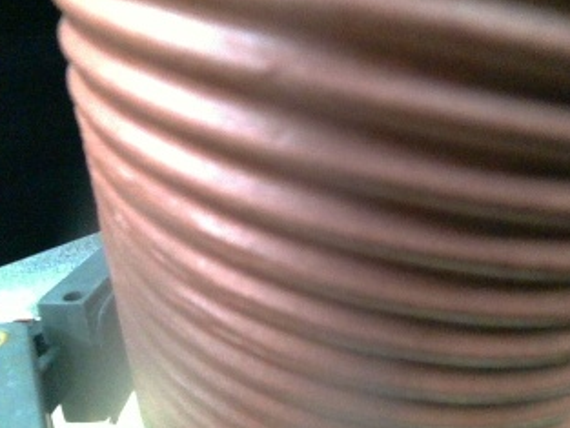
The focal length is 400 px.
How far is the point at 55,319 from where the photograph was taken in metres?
0.076

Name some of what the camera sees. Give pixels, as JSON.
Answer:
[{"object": "ribbed brown wall", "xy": [388, 221]}]

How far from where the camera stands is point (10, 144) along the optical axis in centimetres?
103.7

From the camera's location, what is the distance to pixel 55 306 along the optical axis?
0.076 meters

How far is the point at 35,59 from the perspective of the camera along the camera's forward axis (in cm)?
100.8

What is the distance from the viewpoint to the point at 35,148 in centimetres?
107.6
